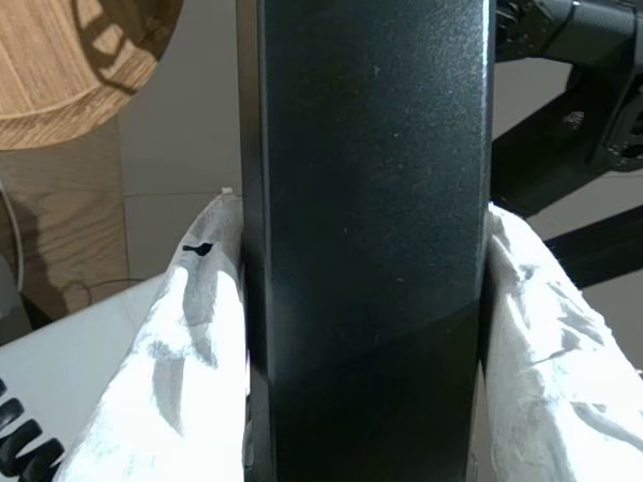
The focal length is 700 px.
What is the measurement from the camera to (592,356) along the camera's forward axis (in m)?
0.103

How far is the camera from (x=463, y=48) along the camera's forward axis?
0.384ft

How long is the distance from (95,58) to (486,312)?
1.117 ft

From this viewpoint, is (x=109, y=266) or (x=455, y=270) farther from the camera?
(x=109, y=266)

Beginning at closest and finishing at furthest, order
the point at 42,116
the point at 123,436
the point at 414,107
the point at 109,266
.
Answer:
the point at 123,436 → the point at 414,107 → the point at 42,116 → the point at 109,266

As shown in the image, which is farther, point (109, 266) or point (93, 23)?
point (109, 266)

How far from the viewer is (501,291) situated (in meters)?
0.123

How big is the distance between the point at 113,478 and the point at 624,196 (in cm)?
99.1

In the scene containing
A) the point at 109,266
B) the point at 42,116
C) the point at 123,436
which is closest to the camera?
the point at 123,436

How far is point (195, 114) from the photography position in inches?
48.67

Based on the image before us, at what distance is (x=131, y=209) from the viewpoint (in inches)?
52.02

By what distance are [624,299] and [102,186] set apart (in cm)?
90.5

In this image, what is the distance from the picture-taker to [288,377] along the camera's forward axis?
0.124m

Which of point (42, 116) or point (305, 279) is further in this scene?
point (42, 116)

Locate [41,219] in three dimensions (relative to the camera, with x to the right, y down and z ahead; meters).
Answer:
(-0.468, -0.037, 1.156)

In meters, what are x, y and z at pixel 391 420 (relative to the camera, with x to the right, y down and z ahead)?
(0.013, 0.033, 0.130)

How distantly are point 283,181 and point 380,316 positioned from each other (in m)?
0.030

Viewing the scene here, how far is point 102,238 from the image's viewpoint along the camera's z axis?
1287 mm

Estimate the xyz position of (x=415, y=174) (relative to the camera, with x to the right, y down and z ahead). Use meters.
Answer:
(0.016, -0.011, 0.120)

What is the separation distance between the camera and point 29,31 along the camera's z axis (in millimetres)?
362

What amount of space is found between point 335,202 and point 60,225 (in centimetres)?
116.8

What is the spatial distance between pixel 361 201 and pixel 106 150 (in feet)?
4.143

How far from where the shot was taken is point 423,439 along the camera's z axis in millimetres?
132
